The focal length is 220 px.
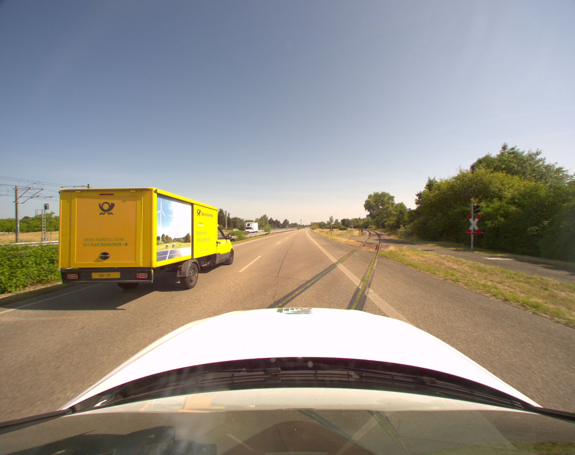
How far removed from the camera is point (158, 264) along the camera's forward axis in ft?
13.7

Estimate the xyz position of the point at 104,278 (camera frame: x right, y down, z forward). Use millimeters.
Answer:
(-2659, 740, 3065)

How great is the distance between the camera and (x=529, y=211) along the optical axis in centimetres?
1227

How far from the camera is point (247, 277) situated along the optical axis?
249 inches

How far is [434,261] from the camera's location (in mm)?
8899

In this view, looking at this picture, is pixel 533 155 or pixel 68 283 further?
pixel 533 155

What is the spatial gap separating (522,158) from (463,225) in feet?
52.7

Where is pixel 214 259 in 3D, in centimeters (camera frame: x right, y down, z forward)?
(-253, 106, 708)

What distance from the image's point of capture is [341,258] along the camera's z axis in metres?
9.68

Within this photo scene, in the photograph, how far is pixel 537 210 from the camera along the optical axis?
40.5 ft

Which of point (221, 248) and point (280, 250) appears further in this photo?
point (280, 250)

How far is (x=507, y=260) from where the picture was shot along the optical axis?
9.01 meters

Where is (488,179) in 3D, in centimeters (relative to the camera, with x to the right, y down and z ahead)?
(1546, -363, 1691)

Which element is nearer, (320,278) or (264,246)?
(320,278)

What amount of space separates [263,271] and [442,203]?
2051 cm

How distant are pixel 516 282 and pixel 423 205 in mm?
19659

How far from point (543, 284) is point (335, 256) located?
649 cm

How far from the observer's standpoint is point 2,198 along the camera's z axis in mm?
2997

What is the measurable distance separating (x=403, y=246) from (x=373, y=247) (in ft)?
6.48

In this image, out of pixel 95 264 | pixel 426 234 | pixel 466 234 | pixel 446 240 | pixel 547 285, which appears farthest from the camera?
pixel 426 234

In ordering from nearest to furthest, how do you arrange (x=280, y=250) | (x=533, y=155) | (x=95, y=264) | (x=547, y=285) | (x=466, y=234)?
(x=95, y=264) → (x=547, y=285) → (x=280, y=250) → (x=466, y=234) → (x=533, y=155)

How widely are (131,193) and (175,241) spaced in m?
1.46

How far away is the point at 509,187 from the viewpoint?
1643 cm
